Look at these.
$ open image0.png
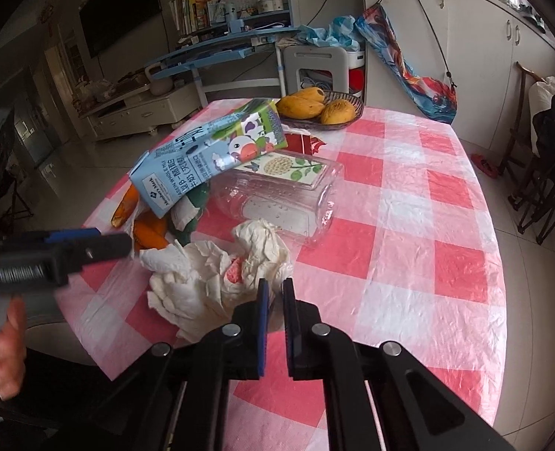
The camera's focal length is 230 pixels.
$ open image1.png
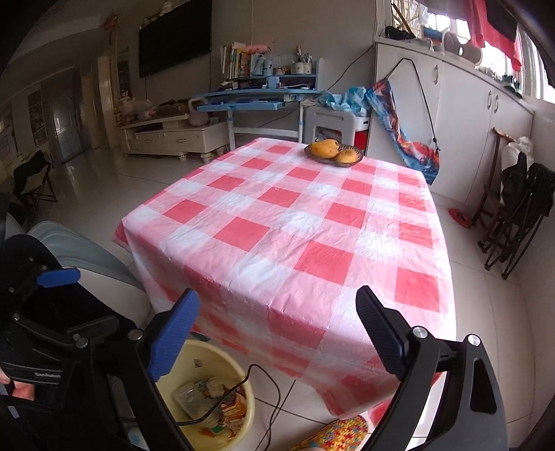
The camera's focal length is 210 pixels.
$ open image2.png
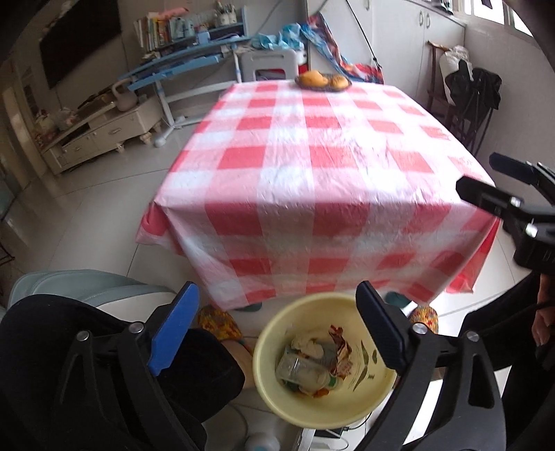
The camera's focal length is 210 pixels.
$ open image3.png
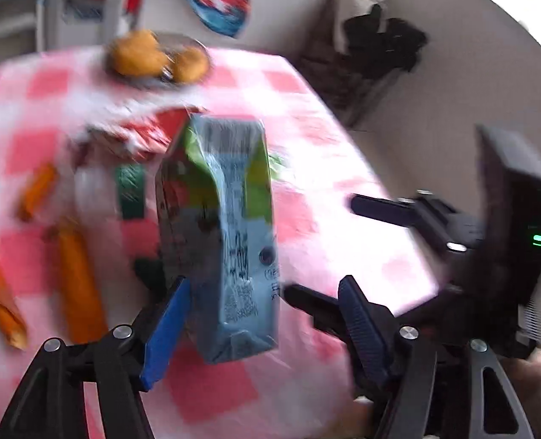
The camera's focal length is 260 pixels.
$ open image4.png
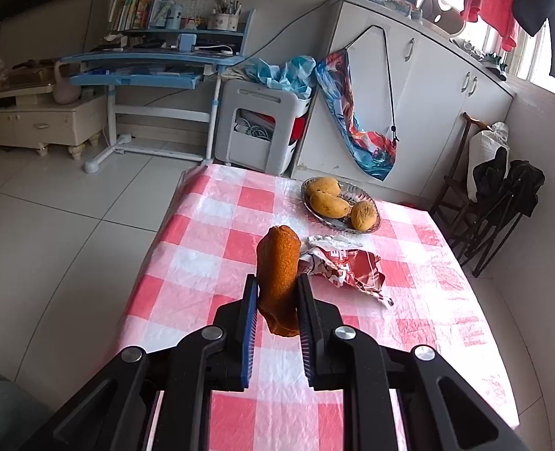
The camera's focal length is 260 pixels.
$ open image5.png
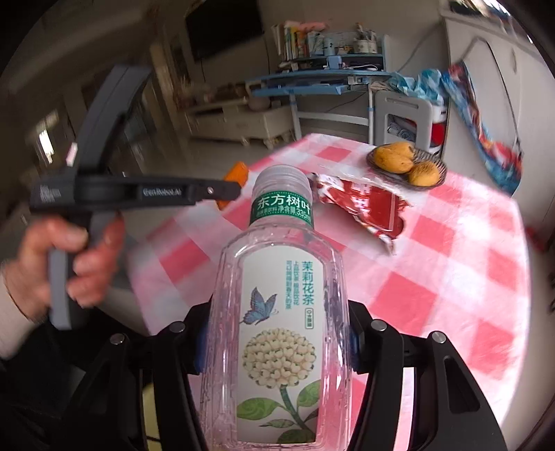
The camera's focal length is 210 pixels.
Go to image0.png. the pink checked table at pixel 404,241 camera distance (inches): 6.7
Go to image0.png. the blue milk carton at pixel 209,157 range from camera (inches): 6.0
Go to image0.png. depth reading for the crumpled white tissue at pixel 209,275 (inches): 5.3
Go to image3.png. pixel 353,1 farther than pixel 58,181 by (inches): 29.5
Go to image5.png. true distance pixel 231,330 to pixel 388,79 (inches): 53.9
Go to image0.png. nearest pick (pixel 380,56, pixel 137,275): pixel 137,275
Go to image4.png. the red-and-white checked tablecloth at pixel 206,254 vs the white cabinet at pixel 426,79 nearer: red-and-white checked tablecloth
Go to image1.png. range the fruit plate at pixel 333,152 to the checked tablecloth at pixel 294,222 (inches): 10.7
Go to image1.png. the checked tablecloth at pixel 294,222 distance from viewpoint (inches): 11.6
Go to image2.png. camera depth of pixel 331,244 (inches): 10.2
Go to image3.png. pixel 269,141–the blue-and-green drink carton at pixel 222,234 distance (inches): 8.1
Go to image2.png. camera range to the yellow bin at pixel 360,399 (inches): 11.4
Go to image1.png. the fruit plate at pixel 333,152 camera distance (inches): 18.6
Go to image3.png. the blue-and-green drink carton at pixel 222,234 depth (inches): 4.5
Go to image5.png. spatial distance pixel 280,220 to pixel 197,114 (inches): 97.2
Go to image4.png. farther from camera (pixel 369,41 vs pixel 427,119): pixel 427,119
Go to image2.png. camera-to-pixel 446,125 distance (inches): 38.3
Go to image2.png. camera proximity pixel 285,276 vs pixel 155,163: pixel 285,276
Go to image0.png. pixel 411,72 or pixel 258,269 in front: pixel 258,269
